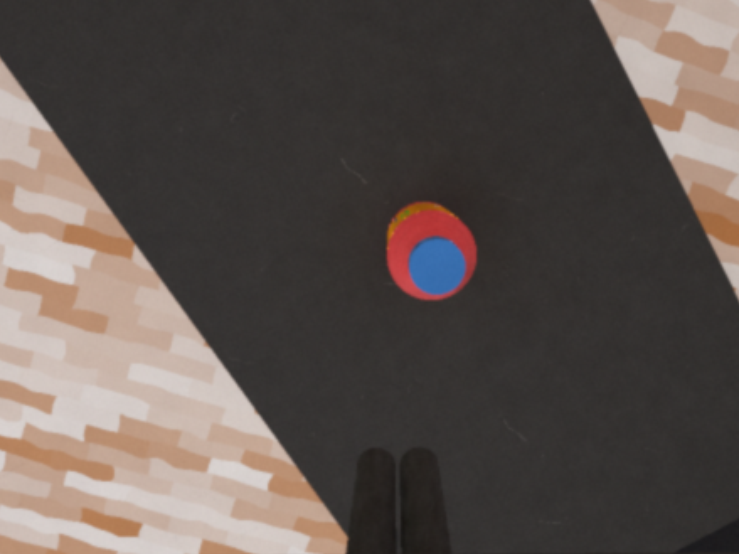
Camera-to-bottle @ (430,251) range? About 305 millimetres.
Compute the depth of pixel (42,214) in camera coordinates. About 423 millimetres.
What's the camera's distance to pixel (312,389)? About 443 millimetres.
